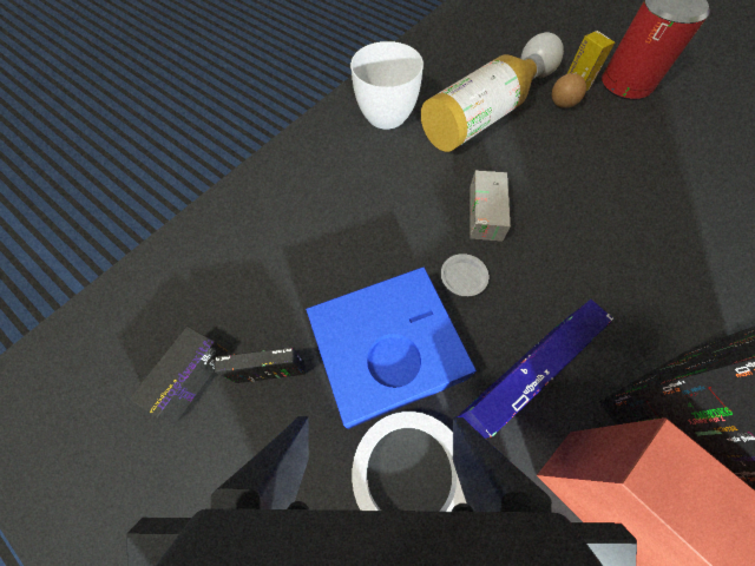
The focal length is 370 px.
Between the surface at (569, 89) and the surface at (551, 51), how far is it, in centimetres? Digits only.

6.5

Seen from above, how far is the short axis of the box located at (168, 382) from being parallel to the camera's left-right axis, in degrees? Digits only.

31

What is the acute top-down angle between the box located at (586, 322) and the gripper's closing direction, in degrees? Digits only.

39

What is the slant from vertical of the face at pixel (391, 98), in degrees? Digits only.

2

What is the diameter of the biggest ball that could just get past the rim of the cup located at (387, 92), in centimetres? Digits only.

8.8

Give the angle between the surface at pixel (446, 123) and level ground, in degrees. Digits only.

90

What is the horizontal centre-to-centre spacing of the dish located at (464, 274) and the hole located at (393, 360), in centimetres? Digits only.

13.0

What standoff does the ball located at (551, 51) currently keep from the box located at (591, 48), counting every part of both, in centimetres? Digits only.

1.5

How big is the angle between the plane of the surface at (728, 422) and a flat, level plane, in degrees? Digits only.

90

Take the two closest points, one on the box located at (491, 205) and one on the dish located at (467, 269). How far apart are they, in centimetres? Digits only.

2.8

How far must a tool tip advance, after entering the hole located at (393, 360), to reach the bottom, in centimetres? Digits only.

1.1

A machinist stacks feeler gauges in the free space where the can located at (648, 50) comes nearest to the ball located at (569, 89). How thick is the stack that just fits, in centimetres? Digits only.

5.3

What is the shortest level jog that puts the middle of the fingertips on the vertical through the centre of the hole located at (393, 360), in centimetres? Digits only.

7.5

